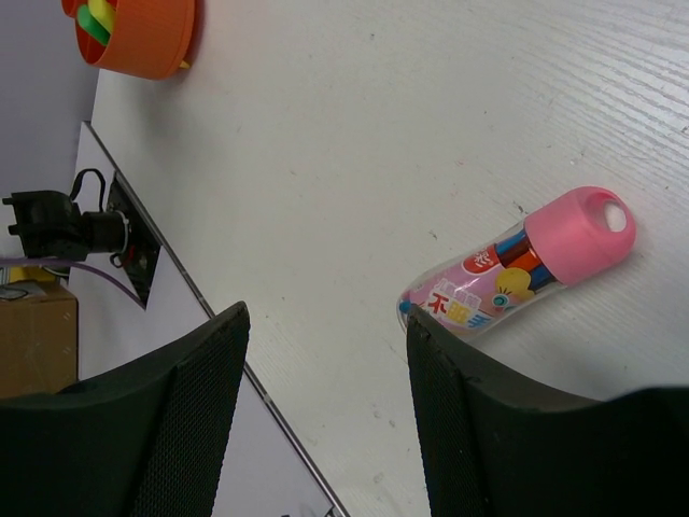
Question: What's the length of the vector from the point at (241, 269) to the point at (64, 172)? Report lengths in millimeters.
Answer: 615 millimeters

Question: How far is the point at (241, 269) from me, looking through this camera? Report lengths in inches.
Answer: 18.2 inches

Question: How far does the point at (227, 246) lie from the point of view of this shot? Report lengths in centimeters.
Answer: 48.0 centimeters

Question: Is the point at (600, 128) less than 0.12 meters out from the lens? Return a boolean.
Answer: false

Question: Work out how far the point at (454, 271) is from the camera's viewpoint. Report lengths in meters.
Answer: 0.245 meters

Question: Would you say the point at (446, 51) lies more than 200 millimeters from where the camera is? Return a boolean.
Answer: true

